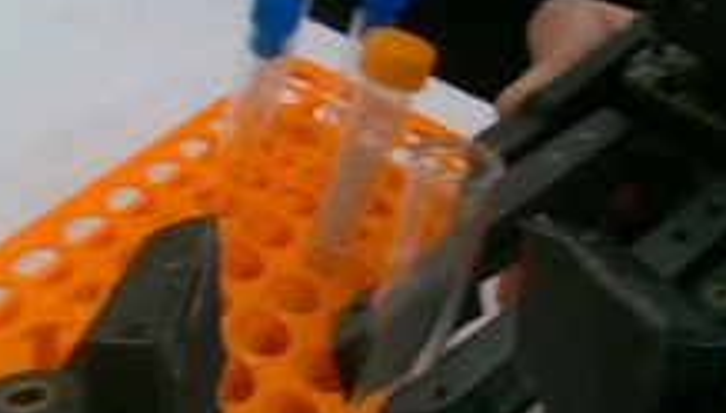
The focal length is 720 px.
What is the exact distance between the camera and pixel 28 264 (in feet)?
0.709

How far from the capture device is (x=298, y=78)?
363 millimetres

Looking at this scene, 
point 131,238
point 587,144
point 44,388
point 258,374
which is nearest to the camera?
point 44,388

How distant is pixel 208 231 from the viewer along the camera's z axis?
9.5 cm

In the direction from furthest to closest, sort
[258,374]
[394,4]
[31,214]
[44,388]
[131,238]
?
1. [31,214]
2. [394,4]
3. [131,238]
4. [258,374]
5. [44,388]

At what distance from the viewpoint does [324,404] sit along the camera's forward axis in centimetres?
20.4

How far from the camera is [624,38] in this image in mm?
189

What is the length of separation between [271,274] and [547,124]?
10.6 cm

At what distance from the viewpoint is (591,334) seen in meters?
0.086

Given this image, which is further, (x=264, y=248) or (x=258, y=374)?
(x=264, y=248)

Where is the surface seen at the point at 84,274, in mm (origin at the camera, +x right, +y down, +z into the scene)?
(-86, 21, 214)

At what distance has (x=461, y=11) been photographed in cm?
103.2

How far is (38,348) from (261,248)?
0.276 feet

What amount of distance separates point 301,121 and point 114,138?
9.8 centimetres

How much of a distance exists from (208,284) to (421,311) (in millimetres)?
60

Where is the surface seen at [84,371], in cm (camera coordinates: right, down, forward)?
(-2.8, 1.6, 6.8)

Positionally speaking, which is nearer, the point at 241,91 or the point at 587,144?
the point at 587,144

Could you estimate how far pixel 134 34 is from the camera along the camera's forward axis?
1.428ft

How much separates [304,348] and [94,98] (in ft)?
0.719

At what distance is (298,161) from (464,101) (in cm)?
22.8

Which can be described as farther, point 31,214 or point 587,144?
point 31,214

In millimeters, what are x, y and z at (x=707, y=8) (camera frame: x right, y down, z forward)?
(67, -38, 151)

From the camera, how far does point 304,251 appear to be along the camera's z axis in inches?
9.93
